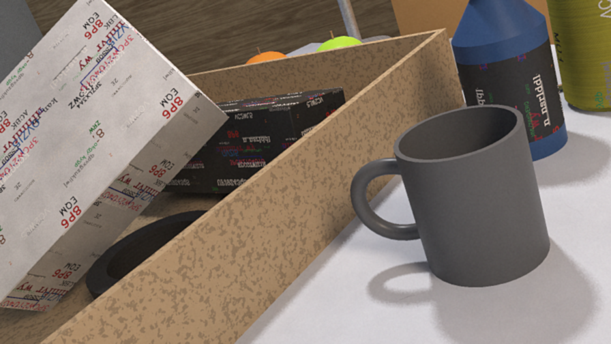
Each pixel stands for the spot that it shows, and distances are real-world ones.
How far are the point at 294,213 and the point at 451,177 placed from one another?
0.419 ft

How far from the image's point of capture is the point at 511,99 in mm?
421

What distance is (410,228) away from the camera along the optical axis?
0.366 m

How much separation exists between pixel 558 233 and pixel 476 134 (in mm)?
73

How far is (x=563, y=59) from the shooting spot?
1.557ft

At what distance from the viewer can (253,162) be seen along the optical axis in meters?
0.503

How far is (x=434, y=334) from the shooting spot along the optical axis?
310 mm

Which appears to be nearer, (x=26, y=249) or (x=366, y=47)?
(x=26, y=249)

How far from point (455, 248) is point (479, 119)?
8.0 cm

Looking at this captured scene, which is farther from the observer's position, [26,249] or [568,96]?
[568,96]

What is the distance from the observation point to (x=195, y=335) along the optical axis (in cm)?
33.8

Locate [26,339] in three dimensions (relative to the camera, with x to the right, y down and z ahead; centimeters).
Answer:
(-20.4, 12.2, 44.6)

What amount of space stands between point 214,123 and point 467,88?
19.0 cm

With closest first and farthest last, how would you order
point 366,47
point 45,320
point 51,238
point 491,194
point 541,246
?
1. point 491,194
2. point 541,246
3. point 51,238
4. point 45,320
5. point 366,47

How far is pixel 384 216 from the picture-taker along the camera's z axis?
0.439 metres

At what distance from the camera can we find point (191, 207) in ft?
1.878

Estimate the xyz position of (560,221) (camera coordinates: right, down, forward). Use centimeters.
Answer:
(15.1, 2.9, 36.1)

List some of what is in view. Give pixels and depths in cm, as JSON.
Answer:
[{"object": "mug", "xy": [465, 195], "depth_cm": 30.8}]
